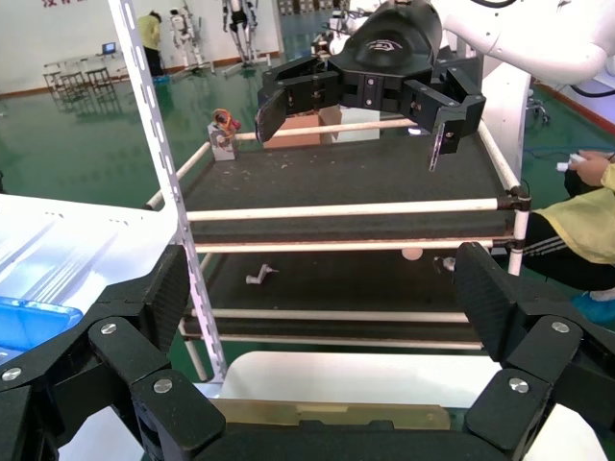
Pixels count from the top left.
Ranking the surface at column 404, row 181 and the surface at column 373, row 154 by distance from the camera, which comes out farther? the surface at column 373, row 154
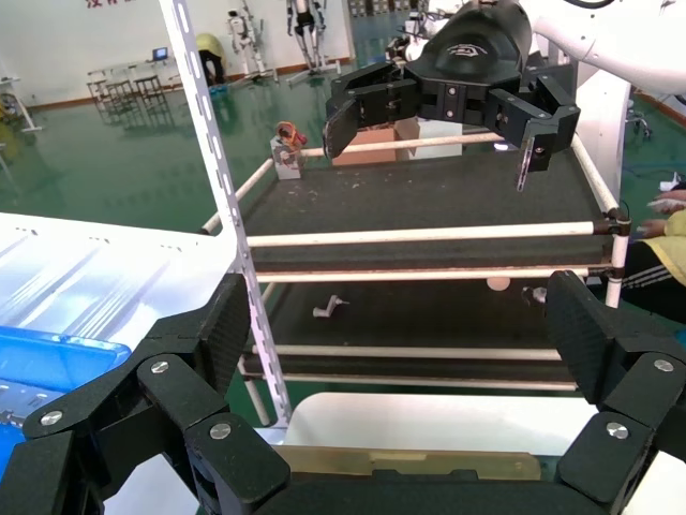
Ranking the surface at column 101, row 238 and the surface at column 509, row 352 by distance from the camera, which comes out farther? the surface at column 509, row 352
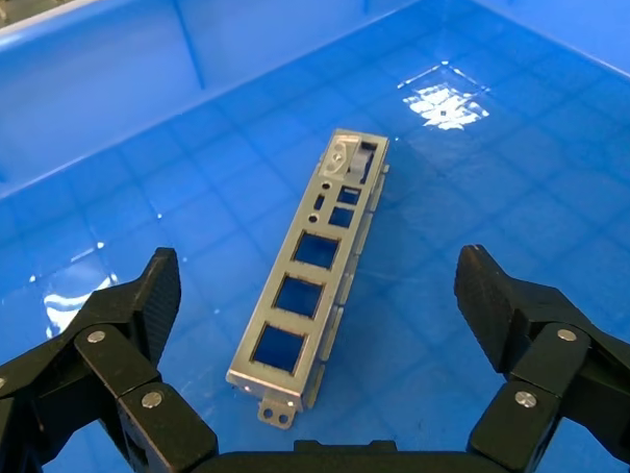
Ranking the surface at column 581, row 339 and the surface at column 193, row 387 by distance from the camera, which comes out farther? the surface at column 193, row 387
